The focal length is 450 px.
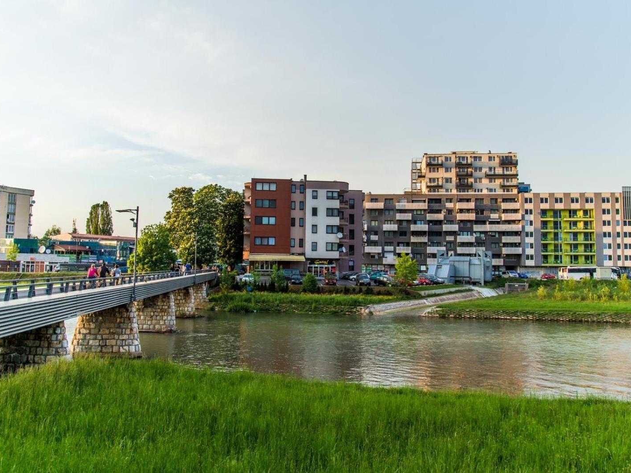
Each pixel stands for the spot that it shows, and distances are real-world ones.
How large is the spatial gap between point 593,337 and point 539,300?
74.3 feet

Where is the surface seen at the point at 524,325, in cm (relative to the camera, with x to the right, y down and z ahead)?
(2179, 930, 4715)

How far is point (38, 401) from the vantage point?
39.7 feet

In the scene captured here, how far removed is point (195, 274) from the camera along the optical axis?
173ft

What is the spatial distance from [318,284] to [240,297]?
1257 centimetres

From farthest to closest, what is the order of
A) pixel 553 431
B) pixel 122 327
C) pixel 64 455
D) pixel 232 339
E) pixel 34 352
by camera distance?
pixel 232 339
pixel 122 327
pixel 34 352
pixel 553 431
pixel 64 455

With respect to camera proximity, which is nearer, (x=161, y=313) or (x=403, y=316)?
(x=161, y=313)

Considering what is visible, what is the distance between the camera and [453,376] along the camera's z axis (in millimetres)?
23557

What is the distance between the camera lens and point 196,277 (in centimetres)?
5594

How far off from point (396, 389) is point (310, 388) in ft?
12.8

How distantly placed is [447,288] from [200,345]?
4689 cm

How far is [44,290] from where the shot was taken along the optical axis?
2145 centimetres

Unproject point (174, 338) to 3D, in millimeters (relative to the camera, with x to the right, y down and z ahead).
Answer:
(-11758, 8490, 37510)

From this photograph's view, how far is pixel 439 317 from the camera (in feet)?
176

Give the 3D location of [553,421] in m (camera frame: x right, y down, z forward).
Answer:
(6.65, 5.19, 12.64)

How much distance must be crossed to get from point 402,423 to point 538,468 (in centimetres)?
395

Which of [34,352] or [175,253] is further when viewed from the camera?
[175,253]

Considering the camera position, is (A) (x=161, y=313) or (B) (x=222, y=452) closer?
(B) (x=222, y=452)

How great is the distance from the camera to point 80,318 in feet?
93.9

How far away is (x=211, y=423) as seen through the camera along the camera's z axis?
11.3 metres

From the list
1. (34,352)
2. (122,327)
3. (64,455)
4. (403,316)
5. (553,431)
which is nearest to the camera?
(64,455)

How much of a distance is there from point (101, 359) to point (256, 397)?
30.8 ft

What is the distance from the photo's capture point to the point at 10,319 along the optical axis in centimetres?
1648
